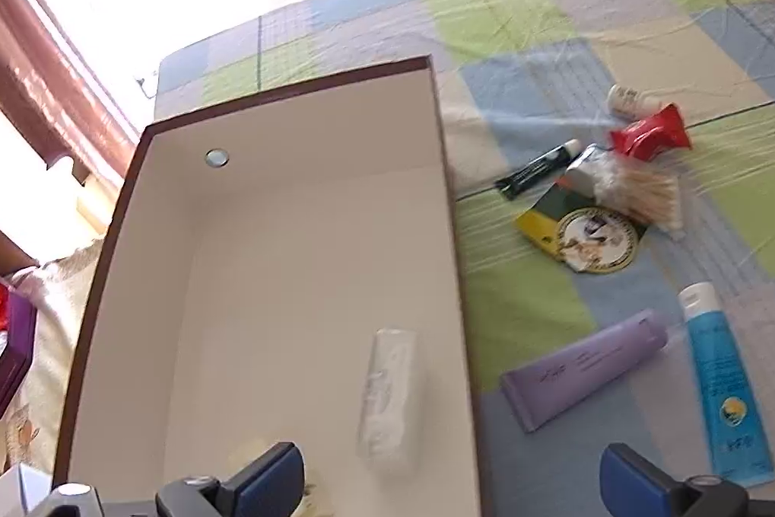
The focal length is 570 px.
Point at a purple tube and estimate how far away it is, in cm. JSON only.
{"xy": [582, 369], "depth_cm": 36.5}
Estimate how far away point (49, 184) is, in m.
1.154
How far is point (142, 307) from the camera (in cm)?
38.8
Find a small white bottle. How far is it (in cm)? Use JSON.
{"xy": [630, 100], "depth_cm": 47.9}
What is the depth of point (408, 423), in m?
0.333
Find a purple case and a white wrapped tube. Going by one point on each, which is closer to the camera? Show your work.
Purple case: at (5, 365), depth: about 76.6 cm
White wrapped tube: at (388, 393), depth: about 33.7 cm
Comparison: 33.7 < 76.6
Closer: white wrapped tube
